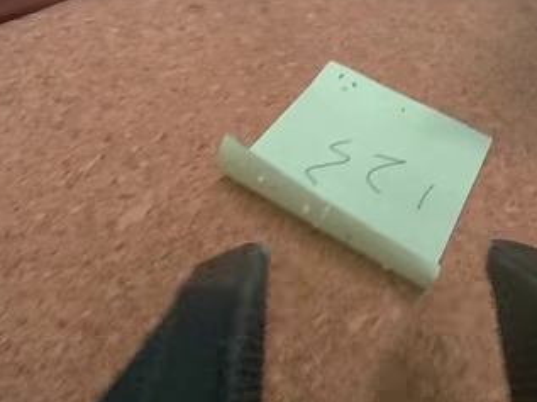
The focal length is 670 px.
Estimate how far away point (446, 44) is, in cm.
21.6
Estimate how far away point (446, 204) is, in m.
0.160
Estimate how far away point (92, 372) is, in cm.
10.9
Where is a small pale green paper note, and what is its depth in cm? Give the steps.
Location: (368, 168)
Opposite edges: (280, 116), (460, 215)
Size in pixels = √((460 - 280)² + (215 - 116)²) = 205 px
True size ≈ 5.0 cm
Depth = focal length · true size / size in pixels = 670 · 5.0 / 205 = 16.3 cm
